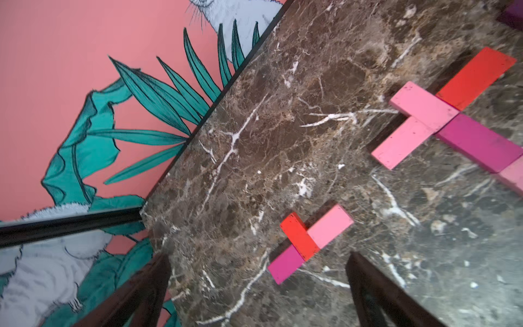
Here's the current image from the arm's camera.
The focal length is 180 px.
Prompt: Tell me the actual length of the light pink block at pixel (331, 225). Answer in a sentence.
Response: The physical length of the light pink block at pixel (331, 225) comes to roughly 6.1 cm.

